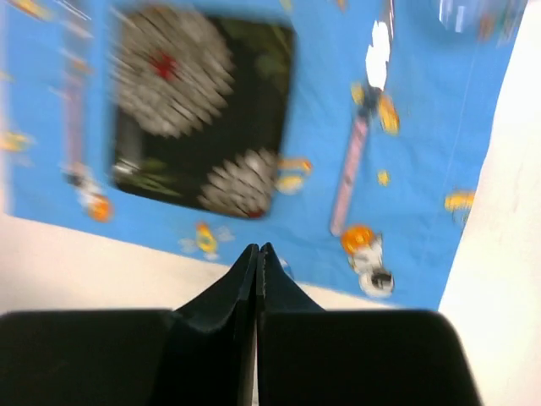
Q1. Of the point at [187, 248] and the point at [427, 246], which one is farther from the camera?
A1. the point at [187, 248]

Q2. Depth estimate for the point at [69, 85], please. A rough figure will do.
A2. roughly 0.41 metres

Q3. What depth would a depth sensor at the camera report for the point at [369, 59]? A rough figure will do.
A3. roughly 0.32 metres

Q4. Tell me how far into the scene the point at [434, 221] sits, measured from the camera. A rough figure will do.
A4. roughly 0.34 metres

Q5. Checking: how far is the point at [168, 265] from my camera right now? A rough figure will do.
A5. roughly 0.42 metres

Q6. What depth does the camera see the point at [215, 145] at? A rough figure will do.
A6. roughly 0.37 metres

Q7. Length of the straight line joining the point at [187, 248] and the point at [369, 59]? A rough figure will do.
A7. roughly 0.29 metres

